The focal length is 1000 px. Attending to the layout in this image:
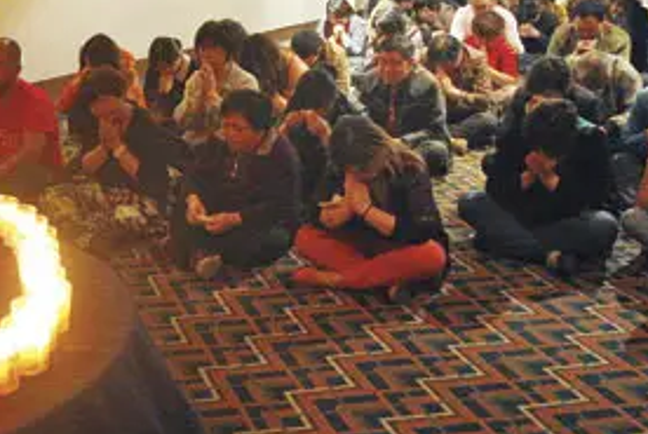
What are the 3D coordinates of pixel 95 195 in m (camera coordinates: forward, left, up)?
(4.59, 1.07, 0.10)

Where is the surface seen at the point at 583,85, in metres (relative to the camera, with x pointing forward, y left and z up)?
(6.09, -1.54, 0.79)

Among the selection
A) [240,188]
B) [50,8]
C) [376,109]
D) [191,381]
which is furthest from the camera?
[50,8]

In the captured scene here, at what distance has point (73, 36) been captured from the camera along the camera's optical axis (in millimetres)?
7984

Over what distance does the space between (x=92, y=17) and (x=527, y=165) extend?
15.3ft

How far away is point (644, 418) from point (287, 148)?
73.7 inches

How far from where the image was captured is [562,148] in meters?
4.56

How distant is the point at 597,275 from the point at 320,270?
1266mm

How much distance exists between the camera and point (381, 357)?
3.67 m

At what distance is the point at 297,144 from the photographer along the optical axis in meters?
4.94

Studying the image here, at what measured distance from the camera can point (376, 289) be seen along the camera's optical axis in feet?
13.9

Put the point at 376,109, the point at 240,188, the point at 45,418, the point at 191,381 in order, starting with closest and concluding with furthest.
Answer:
the point at 45,418
the point at 191,381
the point at 240,188
the point at 376,109

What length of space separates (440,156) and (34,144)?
2.34 metres

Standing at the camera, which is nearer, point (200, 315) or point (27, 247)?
point (27, 247)

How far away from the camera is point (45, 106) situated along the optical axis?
4.65m

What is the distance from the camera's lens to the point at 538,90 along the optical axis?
476cm

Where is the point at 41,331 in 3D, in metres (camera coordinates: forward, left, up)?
(1.84, 0.53, -0.22)

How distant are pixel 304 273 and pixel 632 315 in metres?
1.35

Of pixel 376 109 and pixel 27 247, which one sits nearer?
pixel 27 247

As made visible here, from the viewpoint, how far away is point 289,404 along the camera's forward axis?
3293 millimetres

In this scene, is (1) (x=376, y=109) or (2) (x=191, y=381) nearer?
(2) (x=191, y=381)

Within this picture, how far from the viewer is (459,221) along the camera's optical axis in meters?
5.24

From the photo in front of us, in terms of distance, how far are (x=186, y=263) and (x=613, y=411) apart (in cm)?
193
